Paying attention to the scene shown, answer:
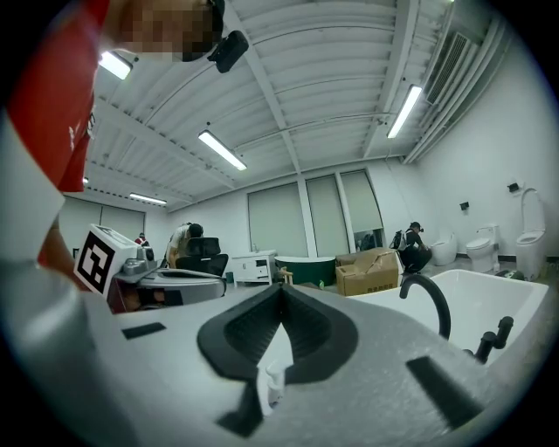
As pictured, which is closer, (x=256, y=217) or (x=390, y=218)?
(x=390, y=218)

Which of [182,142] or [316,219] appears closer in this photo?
[182,142]

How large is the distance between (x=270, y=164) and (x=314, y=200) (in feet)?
4.806

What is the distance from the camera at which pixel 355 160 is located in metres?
2.838

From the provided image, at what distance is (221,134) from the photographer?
6.471ft

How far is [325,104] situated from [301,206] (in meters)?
2.270

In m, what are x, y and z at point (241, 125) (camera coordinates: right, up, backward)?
(-0.637, 1.588, -1.873)

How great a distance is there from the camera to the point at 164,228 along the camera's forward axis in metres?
4.650

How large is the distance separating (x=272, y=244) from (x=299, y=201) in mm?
1369

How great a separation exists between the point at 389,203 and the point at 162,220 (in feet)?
26.135

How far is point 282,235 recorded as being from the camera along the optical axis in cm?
347.1

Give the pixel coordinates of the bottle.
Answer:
[272, 381]

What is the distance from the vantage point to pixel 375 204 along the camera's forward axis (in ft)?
9.295

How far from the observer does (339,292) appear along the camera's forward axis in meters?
1.801

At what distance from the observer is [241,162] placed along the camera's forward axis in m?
2.432

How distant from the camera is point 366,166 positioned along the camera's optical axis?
2.920 metres

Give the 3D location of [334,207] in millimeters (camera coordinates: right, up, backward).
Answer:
(1360, 329, -3152)

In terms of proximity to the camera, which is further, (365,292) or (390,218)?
(390,218)
